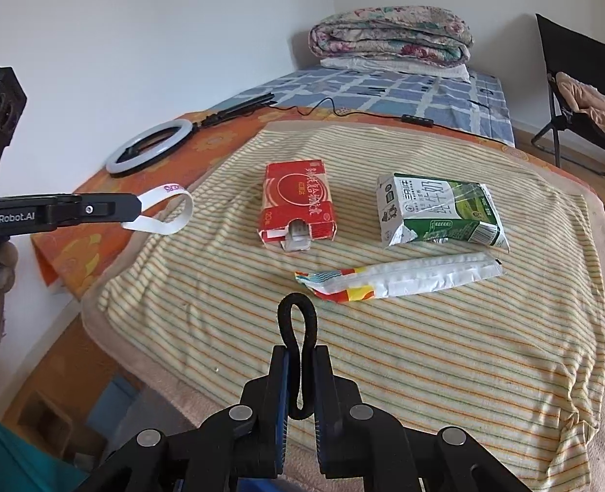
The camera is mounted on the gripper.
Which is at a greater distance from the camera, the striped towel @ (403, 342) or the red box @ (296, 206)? the red box
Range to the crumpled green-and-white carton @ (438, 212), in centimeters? 26.6 centimeters
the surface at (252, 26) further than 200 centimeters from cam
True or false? false
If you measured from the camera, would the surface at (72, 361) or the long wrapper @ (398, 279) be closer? the long wrapper @ (398, 279)
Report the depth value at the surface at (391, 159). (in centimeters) 41.0 centimeters
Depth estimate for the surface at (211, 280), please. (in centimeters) 29.1 centimeters
